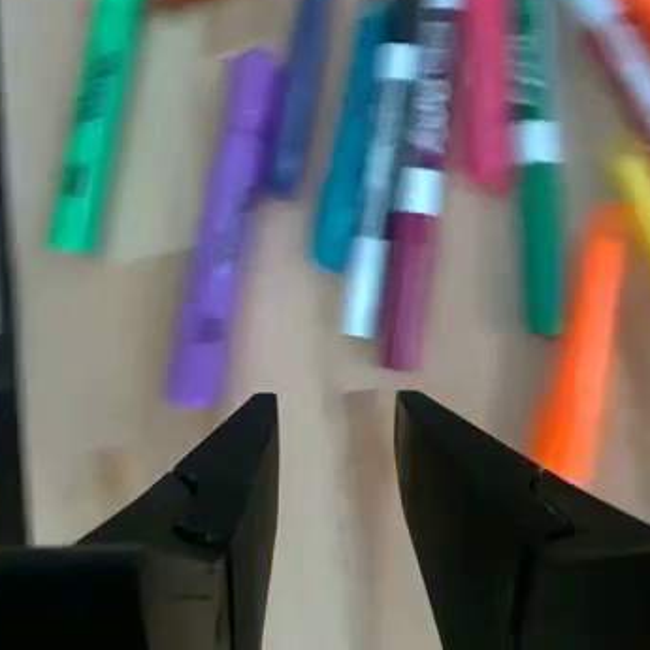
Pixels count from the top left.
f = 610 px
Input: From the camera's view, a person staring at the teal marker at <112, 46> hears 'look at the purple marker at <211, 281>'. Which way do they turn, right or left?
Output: right
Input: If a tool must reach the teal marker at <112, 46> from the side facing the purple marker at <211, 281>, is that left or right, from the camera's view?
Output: right
